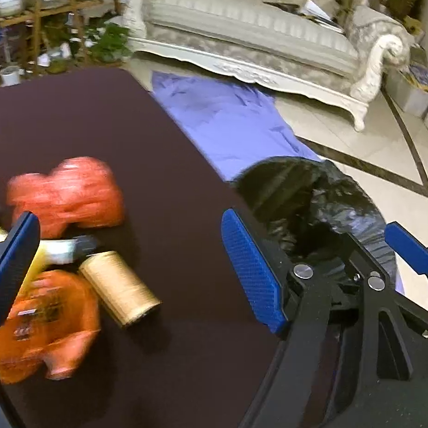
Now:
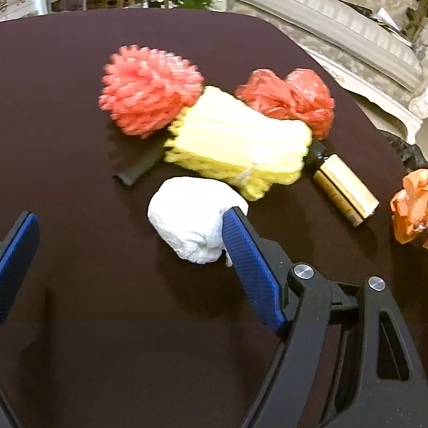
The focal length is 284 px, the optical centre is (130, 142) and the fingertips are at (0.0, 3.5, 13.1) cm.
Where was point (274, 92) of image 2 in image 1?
[35, 196]
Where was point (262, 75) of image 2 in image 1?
[23, 182]
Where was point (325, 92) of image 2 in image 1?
[98, 182]
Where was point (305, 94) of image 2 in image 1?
[69, 192]
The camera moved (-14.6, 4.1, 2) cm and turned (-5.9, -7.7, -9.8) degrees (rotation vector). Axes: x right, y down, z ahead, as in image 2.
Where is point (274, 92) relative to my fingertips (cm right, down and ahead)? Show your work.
In image 1: (35, 196)
Lens distortion: too large to triangulate
Depth by eye ~ 17.5 cm
Right of the camera ~ 9.9 cm
Down from the camera ~ -3.5 cm
Offset = (right, down, depth) - fingertips = (9.9, -3.5, 17.5) - (0.0, 3.5, 13.1) = (9.9, -7.0, 4.4) cm
Would the fingertips close on that exact spot? no
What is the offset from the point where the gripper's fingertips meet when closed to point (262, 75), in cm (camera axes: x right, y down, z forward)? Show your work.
In image 1: (23, 182)
Lens distortion: too large to triangulate
Depth by eye ~ 18.1 cm
Right of the camera ~ 9.4 cm
Down from the camera ~ -4.7 cm
Offset = (right, down, depth) - fingertips = (9.4, -4.7, 18.1) - (0.0, 3.5, 13.1) = (9.4, -8.2, 5.0) cm
Would the fingertips close on that exact spot? no
